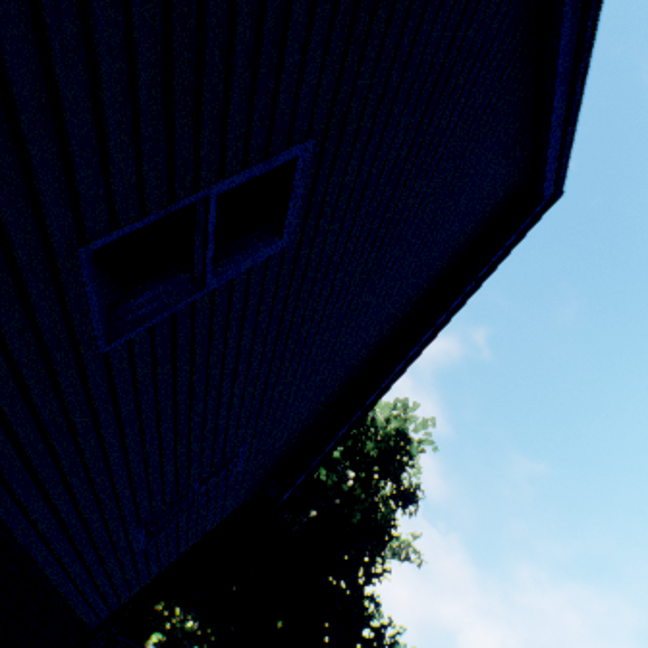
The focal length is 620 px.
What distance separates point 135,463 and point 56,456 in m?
1.28

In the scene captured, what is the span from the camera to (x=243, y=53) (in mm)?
2914

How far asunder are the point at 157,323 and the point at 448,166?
3.34 metres

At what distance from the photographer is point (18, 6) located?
2.06 meters

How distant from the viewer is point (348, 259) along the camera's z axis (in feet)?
19.3

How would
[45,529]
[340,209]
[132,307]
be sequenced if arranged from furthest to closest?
[45,529] → [340,209] → [132,307]

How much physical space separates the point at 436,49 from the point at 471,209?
3772 millimetres

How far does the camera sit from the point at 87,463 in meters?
5.02

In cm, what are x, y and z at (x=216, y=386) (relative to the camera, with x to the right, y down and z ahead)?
(-97, 58, 582)

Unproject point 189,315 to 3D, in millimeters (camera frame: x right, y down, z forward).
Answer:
(-928, -65, 4425)

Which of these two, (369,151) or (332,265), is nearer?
(369,151)

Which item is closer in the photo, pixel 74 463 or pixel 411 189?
pixel 74 463

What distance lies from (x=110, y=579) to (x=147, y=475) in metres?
2.70

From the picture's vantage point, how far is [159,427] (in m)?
5.52

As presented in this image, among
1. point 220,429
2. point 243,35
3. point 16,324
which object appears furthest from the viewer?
point 220,429

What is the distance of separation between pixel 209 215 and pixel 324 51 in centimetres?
113

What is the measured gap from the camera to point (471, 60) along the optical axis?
4.66 metres

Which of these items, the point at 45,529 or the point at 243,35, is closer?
the point at 243,35

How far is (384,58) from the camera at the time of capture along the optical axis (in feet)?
12.4

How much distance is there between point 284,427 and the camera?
29.2ft

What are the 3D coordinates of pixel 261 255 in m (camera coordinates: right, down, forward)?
(-0.44, -0.50, 4.52)

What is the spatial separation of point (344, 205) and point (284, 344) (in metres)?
1.89

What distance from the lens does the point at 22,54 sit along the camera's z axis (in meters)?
2.19
